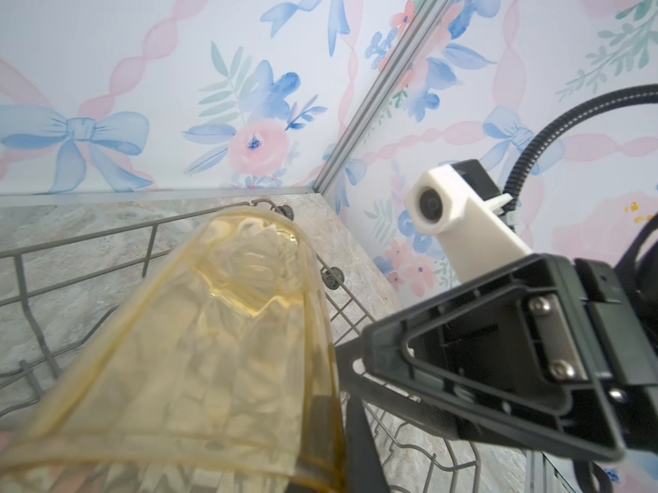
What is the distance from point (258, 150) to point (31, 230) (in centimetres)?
34.4

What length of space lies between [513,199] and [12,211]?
0.484m

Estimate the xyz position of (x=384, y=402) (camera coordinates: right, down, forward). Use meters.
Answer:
(0.028, 0.074, 0.138)

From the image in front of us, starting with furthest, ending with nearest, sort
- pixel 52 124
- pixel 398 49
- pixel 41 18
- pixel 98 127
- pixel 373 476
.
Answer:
pixel 398 49
pixel 98 127
pixel 52 124
pixel 41 18
pixel 373 476

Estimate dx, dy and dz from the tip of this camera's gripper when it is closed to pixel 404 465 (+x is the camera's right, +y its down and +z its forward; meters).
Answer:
(0.105, 0.231, 0.282)

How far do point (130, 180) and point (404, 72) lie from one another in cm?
56.1

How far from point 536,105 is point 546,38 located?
9.6 cm

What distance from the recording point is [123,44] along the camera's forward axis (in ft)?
1.019

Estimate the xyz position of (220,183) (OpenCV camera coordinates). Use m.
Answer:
(-0.212, -0.115, 0.546)

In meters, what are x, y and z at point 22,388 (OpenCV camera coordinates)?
(-0.254, 0.110, 0.230)

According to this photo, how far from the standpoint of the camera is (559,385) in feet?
0.302

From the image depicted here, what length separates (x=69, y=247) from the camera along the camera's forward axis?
32.1cm

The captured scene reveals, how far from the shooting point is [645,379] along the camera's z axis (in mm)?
92

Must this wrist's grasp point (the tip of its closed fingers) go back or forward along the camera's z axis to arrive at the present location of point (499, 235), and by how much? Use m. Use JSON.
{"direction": "forward", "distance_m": 0.056}

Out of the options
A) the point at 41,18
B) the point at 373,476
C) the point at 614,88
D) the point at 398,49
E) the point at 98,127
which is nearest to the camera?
the point at 373,476

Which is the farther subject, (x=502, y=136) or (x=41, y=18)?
(x=502, y=136)

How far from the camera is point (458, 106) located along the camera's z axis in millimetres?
555

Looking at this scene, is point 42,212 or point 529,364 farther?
point 42,212

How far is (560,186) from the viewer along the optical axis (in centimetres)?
47.9

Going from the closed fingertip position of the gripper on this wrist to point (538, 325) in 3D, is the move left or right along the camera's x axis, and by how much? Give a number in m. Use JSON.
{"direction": "right", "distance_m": 0.078}

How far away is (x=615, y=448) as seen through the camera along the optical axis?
80mm

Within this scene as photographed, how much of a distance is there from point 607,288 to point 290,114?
1.742ft

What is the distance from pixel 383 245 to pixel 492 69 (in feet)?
1.302

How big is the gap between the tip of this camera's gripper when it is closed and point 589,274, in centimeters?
11.6

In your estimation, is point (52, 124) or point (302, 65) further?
point (302, 65)

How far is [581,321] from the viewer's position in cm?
9.8

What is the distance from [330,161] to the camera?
72.9 cm
